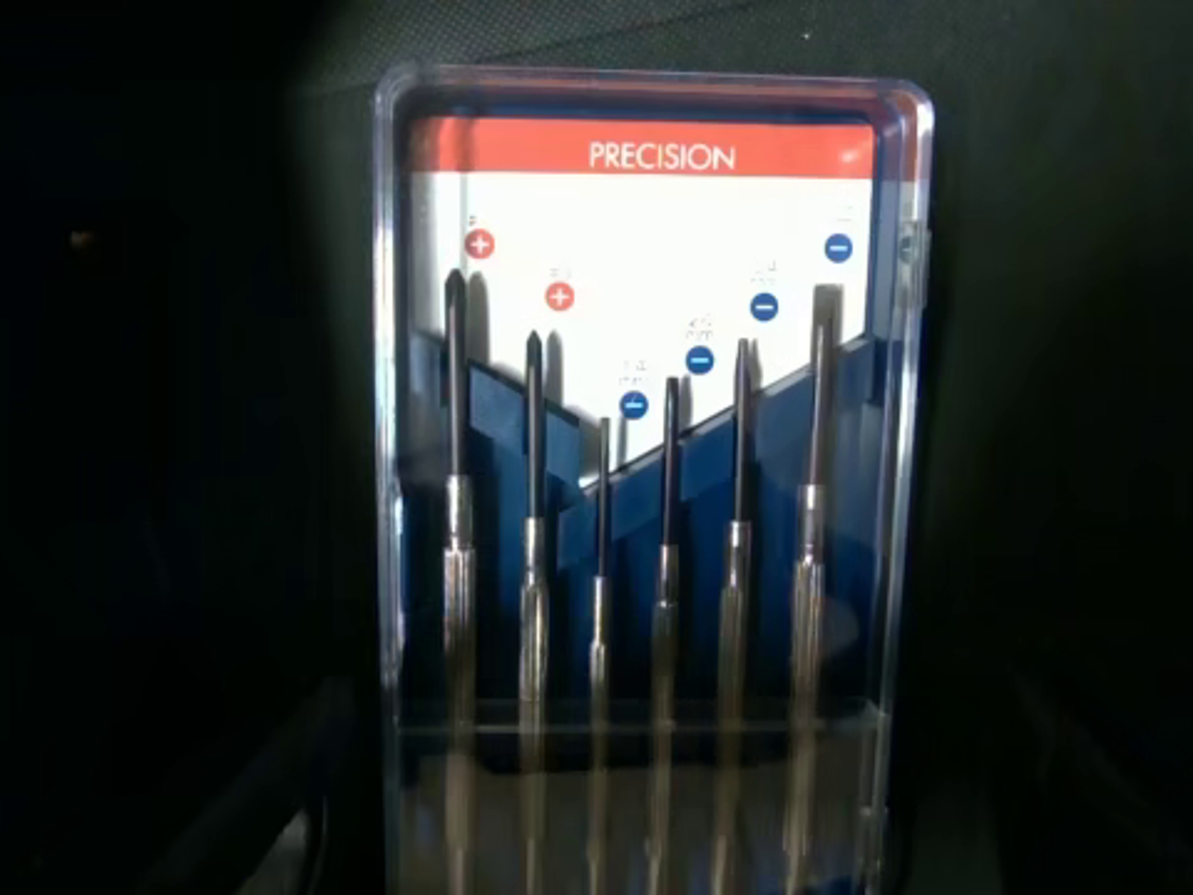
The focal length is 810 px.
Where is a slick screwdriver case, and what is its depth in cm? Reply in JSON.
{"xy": [652, 239], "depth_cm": 11.8}
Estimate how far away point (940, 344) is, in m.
0.122
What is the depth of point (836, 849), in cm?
12.9
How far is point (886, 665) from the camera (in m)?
0.128
